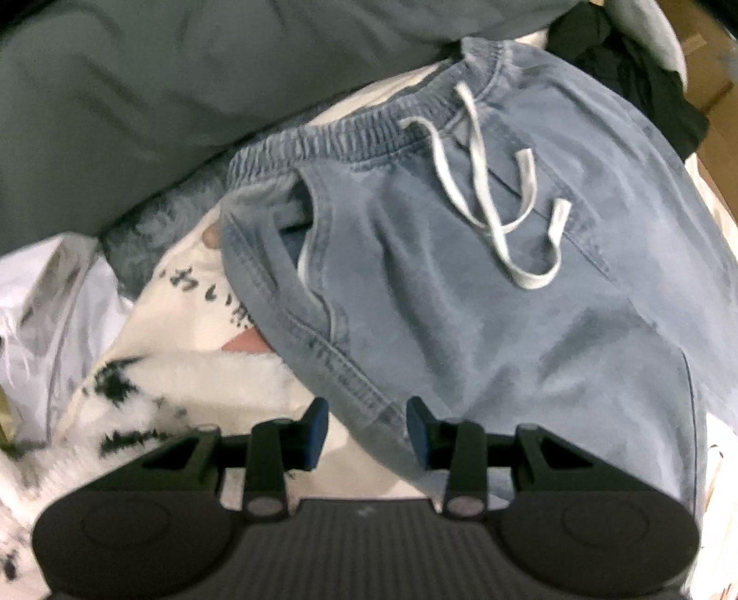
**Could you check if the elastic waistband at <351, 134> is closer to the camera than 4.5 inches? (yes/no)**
No.

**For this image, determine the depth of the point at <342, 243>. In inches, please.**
Roughly 8.2 inches from the viewpoint.

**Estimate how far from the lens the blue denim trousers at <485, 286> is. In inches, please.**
Estimated at 8.2 inches.

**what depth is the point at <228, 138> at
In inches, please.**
8.2 inches or so.

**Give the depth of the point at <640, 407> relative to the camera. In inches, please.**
I'd say 7.7 inches.

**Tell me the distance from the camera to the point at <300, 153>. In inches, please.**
I'd say 7.9 inches.

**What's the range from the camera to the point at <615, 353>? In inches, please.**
8.0 inches.

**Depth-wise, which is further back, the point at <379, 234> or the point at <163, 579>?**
The point at <379, 234>, I'd say.

